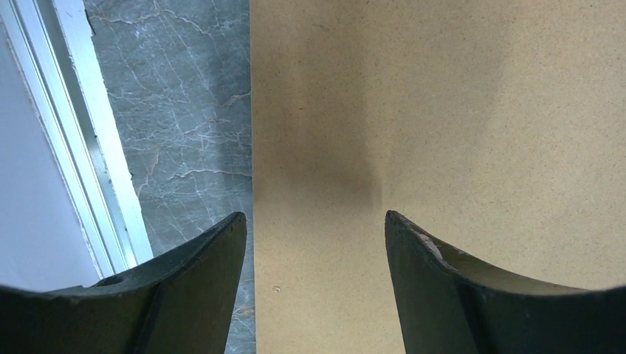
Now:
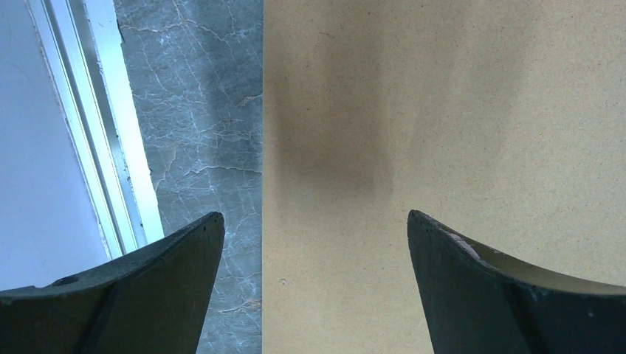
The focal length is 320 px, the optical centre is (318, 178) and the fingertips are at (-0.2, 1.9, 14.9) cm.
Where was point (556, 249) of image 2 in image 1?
[563, 253]
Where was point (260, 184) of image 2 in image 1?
[251, 188]
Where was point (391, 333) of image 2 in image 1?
[390, 339]
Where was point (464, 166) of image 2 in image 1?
[469, 168]
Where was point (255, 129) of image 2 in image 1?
[244, 130]
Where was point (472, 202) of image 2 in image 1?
[476, 206]
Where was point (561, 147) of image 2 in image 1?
[572, 148]
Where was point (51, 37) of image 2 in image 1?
[17, 28]
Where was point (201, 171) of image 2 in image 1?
[186, 176]
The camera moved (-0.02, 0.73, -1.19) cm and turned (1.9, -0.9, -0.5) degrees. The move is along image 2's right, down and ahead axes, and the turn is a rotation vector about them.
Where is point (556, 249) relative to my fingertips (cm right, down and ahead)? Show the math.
Match in image 1: (563, 253)
Lens distortion: small
Corrected for the turn = (563, 253) rotated by (-1.9, 0.9, 0.5) degrees = (572, 268)
Parallax in y = 268 − 249 = 19 px
Pixels from centre = 268 − 178 = 90 px
Depth = (focal length × move down − pixels from centre × move ahead) / parallax = (320 × 0.73 − 90 × (-1.19)) / 19 = (233.6 − (-107.1)) / 19 = 340.7 / 19 = 17.9 cm
Right of the camera ≈ 13.5 cm
Down from the camera ≈ 4.0 cm
Offset = (right, down, depth) − fingertips = (13.5, 4.0, 17.9) − (-0.2, 1.9, 14.9) = (13.7, 2.1, 3.0) cm
Between the fingers? no
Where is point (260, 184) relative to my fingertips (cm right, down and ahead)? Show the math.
Match in image 1: (251, 188)
Lens distortion: small
Corrected for the turn = (251, 188) rotated by (-1.9, 0.9, 0.5) degrees = (256, 198)
Parallax in y = 198 − 184 = 14 px
Pixels from centre = 198 − 178 = 20 px
Depth = (focal length × move down − pixels from centre × move ahead) / parallax = (320 × 0.73 − 20 × (-1.19)) / 14 = (233.6 − (-23.8)) / 14 = 257.4 / 14 = 18.4 cm
Right of the camera = (x − centre x) × depth / focal length = (260 − 318) × 18.4 / 320 = -3.3 cm
Down from the camera = (y − centre y) × depth / focal length = (184 − 178) × 18.4 / 320 = 0.3 cm
Offset = (right, down, depth) − fingertips = (-3.3, 0.3, 18.4) − (-0.2, 1.9, 14.9) = (-3.1, -1.6, 3.5) cm
Between the fingers? no
